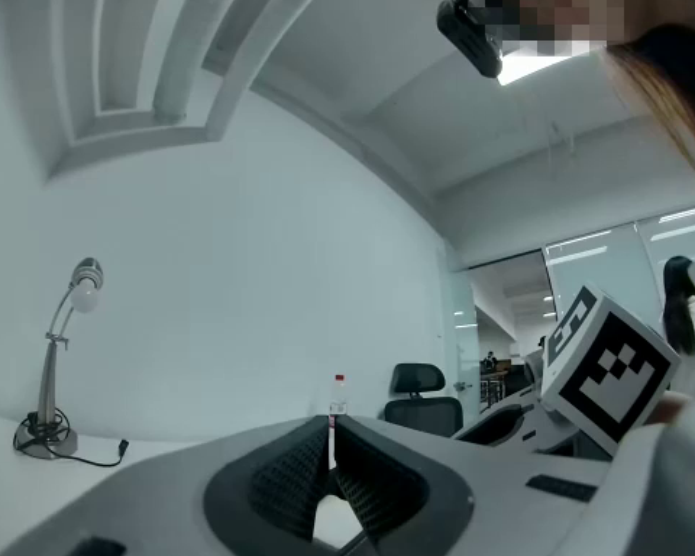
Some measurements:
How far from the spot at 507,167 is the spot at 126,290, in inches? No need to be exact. approx. 146 inches
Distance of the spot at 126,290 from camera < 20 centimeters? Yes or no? no
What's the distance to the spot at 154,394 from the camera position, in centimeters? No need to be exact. approx. 42 centimeters
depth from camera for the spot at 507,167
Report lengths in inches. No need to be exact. approx. 97 inches
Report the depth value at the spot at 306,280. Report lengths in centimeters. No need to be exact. approx. 91 centimeters
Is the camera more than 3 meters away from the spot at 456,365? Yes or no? no
